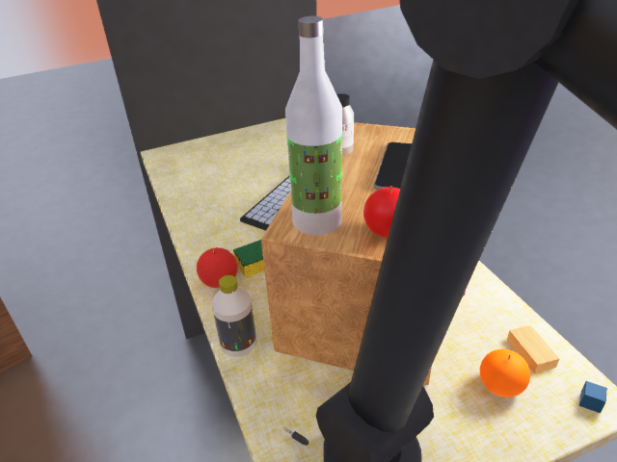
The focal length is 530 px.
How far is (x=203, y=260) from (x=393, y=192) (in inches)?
17.68

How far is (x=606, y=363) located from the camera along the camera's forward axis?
1.917 m

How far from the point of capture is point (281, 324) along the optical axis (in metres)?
0.893

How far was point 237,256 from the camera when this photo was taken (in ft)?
3.603

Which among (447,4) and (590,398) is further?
(590,398)

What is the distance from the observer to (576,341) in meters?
1.999

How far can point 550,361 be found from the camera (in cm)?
88.3

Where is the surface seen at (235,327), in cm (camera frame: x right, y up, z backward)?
(-12.3, -16.4, -89.0)

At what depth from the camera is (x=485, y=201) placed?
38.9cm

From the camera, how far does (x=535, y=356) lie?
0.890 m

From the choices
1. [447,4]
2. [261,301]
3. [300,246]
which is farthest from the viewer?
[261,301]

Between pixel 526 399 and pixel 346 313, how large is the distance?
0.318 m

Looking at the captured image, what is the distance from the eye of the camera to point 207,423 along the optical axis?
176.3 centimetres

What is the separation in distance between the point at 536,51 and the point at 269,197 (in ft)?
3.452

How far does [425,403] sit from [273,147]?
1.004m

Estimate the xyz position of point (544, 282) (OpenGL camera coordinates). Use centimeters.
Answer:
(97.5, -21.4, -224.9)

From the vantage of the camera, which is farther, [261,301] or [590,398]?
[261,301]

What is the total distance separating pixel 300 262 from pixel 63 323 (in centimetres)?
171.7

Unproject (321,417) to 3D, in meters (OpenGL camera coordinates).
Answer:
(0.017, -0.245, -0.697)

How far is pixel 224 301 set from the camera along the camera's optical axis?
87.1cm

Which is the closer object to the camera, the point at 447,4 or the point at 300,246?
the point at 447,4

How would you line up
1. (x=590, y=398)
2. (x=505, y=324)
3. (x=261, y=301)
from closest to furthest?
(x=590, y=398) < (x=505, y=324) < (x=261, y=301)

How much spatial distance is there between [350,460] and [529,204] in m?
2.301
